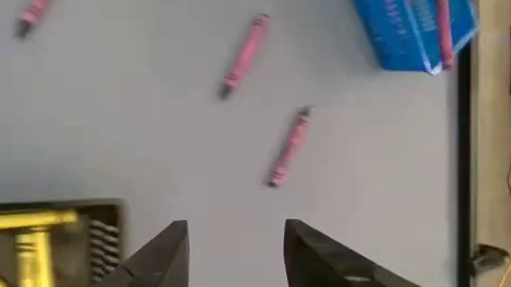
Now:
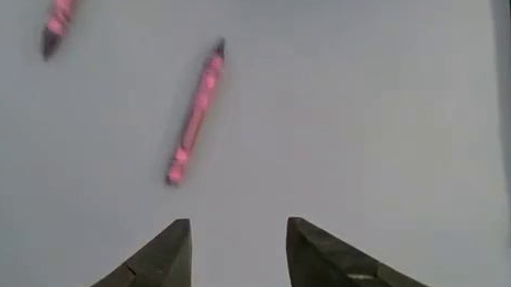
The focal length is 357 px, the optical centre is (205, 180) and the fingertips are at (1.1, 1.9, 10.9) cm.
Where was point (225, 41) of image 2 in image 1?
[310, 109]
